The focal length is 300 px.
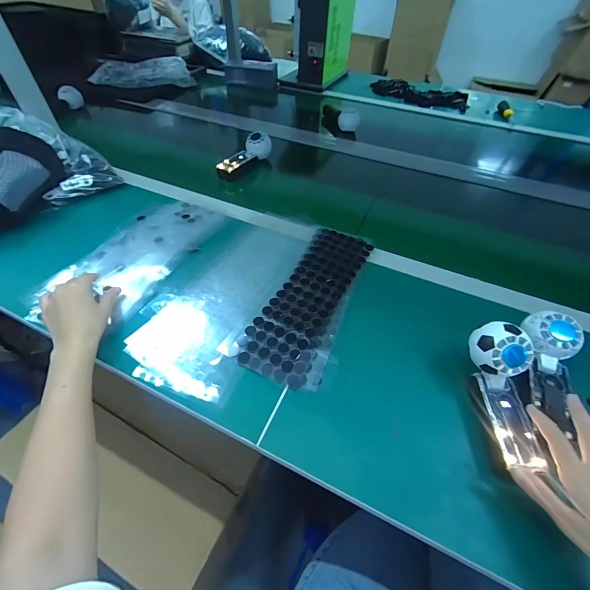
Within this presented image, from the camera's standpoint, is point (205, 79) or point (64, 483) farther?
point (205, 79)

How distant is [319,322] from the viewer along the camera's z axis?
0.435m

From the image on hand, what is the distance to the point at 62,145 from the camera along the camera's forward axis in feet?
2.202

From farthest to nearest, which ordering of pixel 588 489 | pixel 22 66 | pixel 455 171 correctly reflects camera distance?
1. pixel 455 171
2. pixel 22 66
3. pixel 588 489

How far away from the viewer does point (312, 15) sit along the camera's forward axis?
101.1cm

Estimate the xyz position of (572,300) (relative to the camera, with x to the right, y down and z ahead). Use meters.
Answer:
(0.912, 0.017, 0.985)

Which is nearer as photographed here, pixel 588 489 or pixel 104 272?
pixel 588 489

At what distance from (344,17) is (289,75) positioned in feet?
0.871

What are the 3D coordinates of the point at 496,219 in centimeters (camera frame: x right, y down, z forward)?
(74.7, -27.9, 111.1)

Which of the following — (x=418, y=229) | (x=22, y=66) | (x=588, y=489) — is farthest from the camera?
(x=418, y=229)

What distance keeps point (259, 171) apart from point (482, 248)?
102.4 centimetres

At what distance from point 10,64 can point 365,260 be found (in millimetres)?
807

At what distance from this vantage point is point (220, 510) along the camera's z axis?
1.960ft

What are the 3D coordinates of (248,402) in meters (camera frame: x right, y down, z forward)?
(-0.057, 0.132, 0.367)

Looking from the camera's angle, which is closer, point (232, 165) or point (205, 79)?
point (232, 165)

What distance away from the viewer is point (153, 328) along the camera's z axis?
432 millimetres

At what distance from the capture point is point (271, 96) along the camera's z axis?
122.8 cm

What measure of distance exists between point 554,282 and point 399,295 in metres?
0.885

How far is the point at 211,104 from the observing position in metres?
1.533

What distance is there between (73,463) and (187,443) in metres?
0.392

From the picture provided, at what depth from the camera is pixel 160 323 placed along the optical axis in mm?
438

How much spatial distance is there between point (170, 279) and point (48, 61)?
1.516m

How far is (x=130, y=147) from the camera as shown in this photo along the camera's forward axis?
0.916 m
